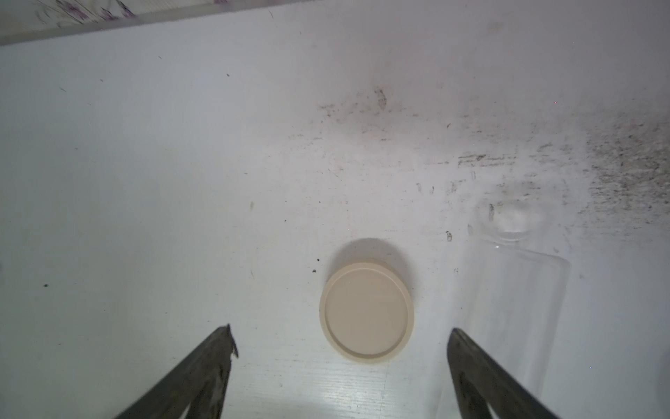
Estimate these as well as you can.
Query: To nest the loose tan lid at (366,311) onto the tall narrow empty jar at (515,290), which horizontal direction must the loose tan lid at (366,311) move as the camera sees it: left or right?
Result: Right.
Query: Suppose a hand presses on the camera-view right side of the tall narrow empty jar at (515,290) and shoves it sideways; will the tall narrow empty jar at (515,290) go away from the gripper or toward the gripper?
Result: Toward the gripper.
